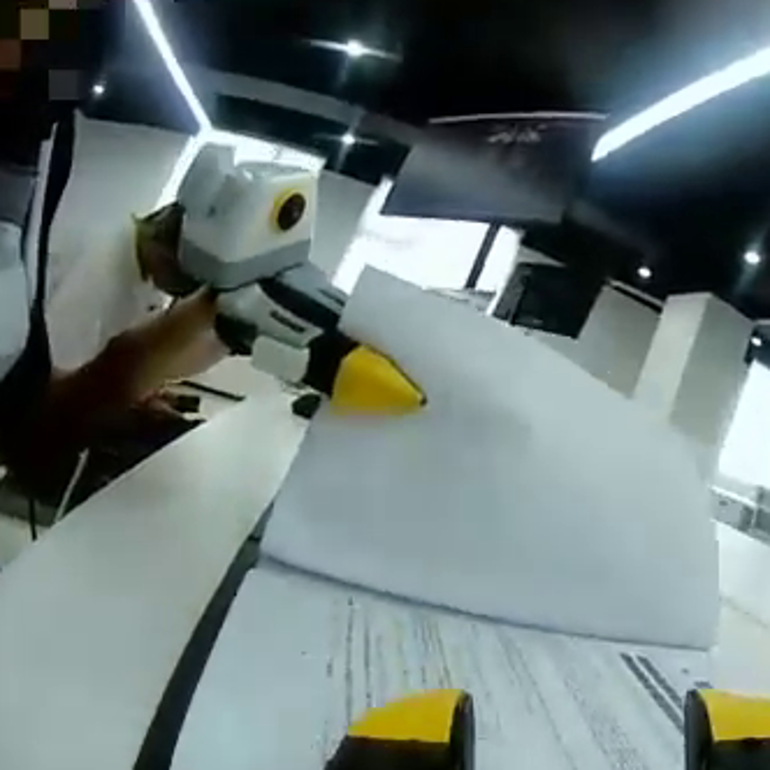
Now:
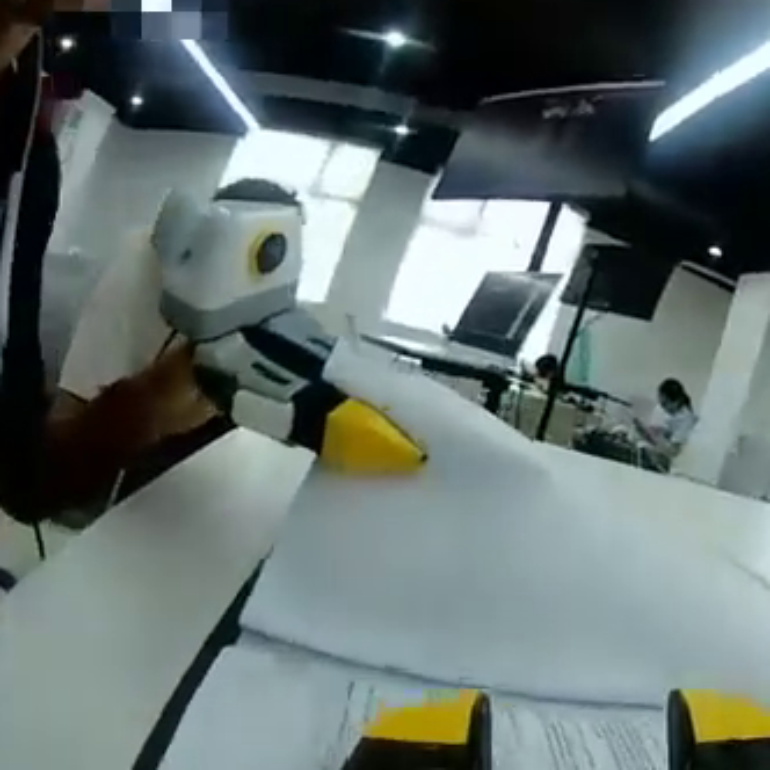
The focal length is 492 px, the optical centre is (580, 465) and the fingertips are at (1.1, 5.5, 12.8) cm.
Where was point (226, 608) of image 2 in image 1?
[235, 553]
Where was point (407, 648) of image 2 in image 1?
[412, 575]
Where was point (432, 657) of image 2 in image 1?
[435, 584]
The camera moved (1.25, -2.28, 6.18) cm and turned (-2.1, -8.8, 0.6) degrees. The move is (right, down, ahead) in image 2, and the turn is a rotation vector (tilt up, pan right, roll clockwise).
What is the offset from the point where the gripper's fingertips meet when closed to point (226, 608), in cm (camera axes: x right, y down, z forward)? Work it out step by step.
In image 1: (235, 553)
Lens distortion: too large to triangulate
Estimated depth ≈ 17.6 cm
Right of the camera ≈ -16.3 cm
Down from the camera ≈ 6.6 cm
From the fingertips = (right, down, depth) - fingertips = (-16.3, 6.6, 17.6) - (1.1, 5.5, 12.8) = (-17.4, 1.1, 4.8) cm
Would closing now pinch that exact spot? no
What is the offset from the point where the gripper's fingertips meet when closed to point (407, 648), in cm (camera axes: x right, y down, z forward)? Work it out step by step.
In image 1: (412, 575)
Lens distortion: too large to triangulate
Estimated depth ≈ 18.8 cm
Right of the camera ≈ -7.3 cm
Down from the camera ≈ 7.7 cm
From the fingertips = (right, down, depth) - fingertips = (-7.3, 7.7, 18.8) - (1.1, 5.5, 12.8) = (-8.4, 2.2, 6.0) cm
Would closing now pinch that exact spot? no
